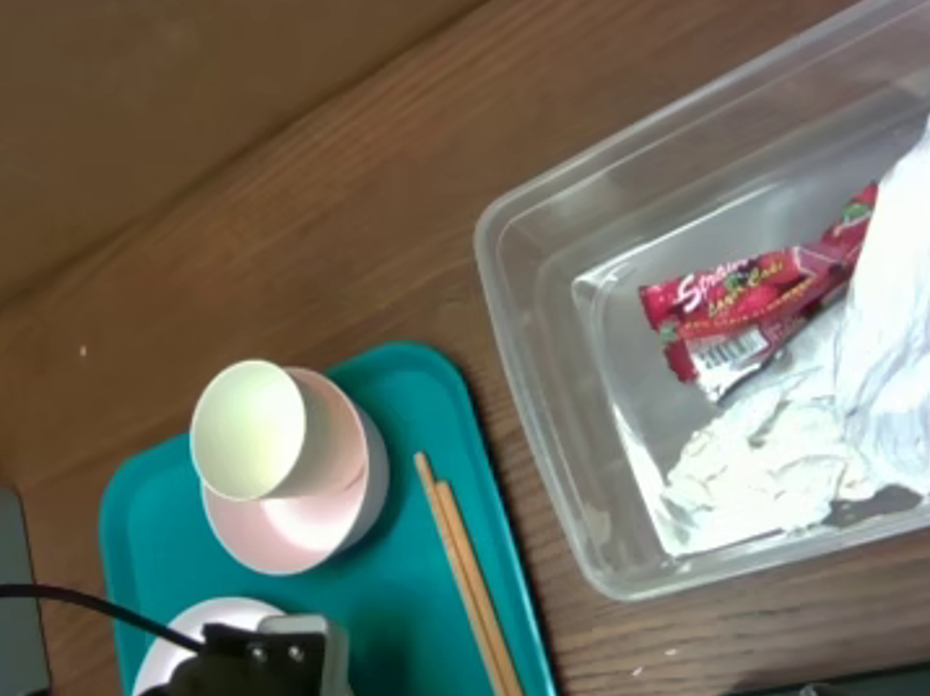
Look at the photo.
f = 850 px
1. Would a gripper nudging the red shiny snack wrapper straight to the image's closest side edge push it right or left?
Right
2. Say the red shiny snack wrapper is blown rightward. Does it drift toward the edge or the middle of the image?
The edge
